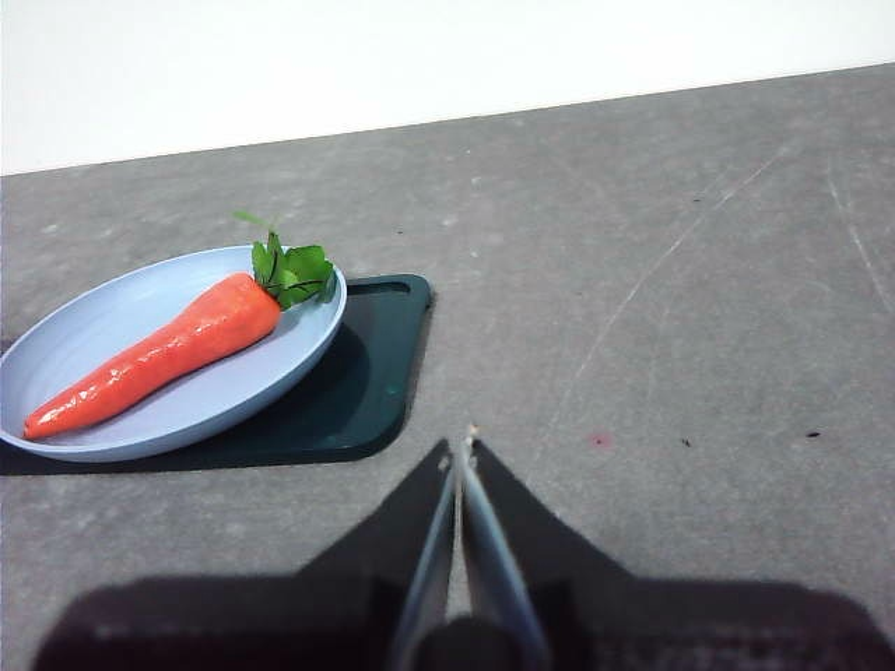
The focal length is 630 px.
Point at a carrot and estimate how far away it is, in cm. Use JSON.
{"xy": [234, 313], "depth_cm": 35.0}
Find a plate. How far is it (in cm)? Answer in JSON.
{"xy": [126, 308], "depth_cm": 40.9}
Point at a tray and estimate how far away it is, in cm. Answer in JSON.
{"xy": [343, 413], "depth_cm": 31.6}
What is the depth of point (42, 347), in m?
0.372
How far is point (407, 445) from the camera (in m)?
0.299
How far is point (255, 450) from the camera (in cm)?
30.2
